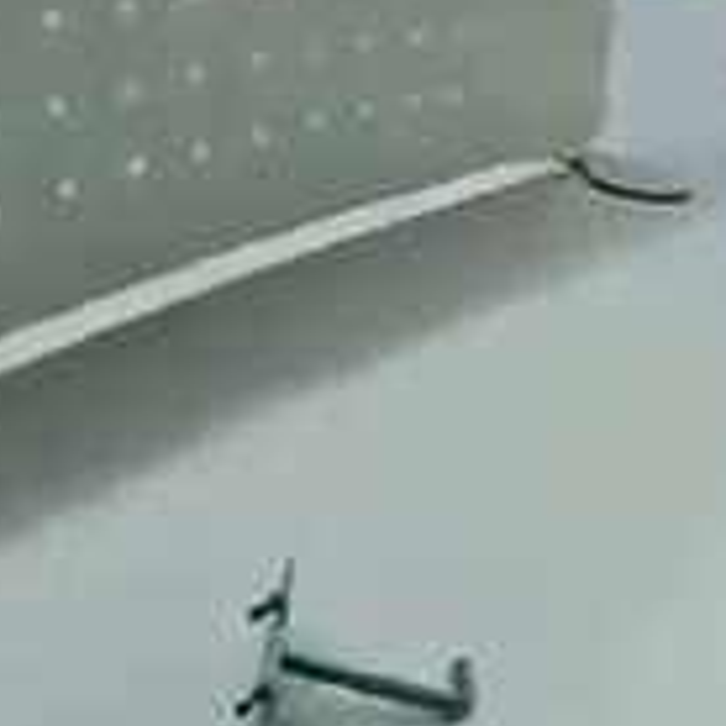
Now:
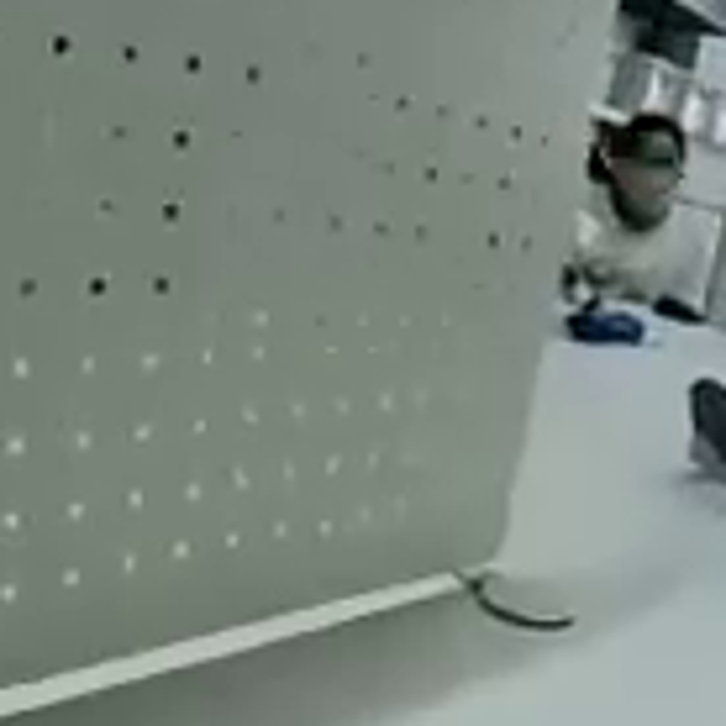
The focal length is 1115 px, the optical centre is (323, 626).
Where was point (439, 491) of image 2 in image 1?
[530, 79]
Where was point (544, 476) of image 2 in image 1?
[622, 72]
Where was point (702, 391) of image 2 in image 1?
out of view
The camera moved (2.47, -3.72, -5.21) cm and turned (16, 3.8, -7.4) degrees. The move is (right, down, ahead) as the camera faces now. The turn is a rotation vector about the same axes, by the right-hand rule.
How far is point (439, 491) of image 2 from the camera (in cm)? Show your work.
Same point in image 1: (530, 79)
Lens distortion: too large to triangulate
Estimated depth: about 52.9 cm
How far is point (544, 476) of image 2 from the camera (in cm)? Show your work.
Same point in image 1: (622, 72)
Lens distortion: too large to triangulate
Estimated depth: about 80.0 cm
